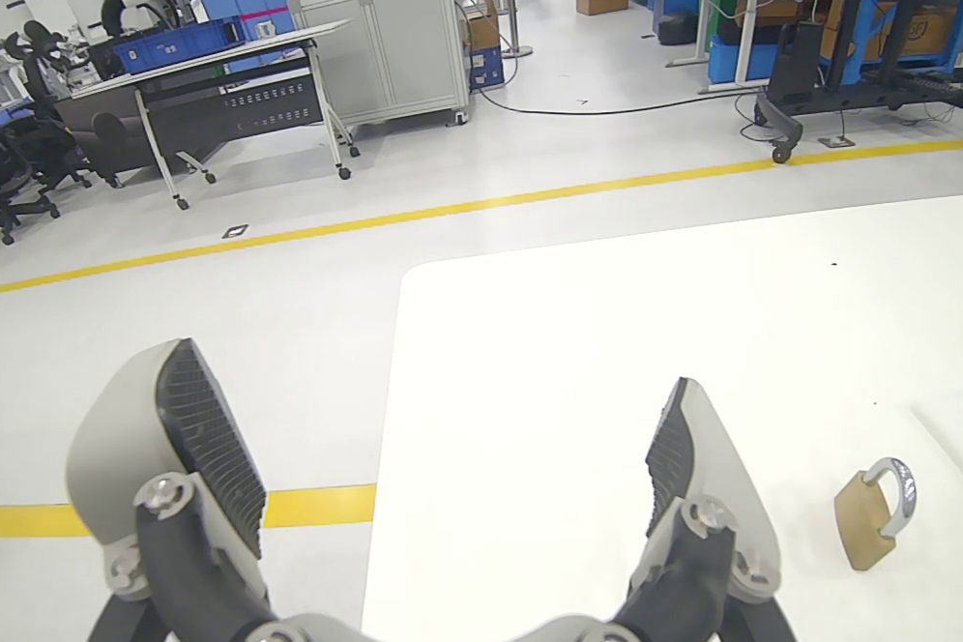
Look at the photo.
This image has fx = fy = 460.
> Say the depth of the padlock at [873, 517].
231 millimeters
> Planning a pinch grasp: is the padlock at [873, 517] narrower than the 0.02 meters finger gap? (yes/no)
No
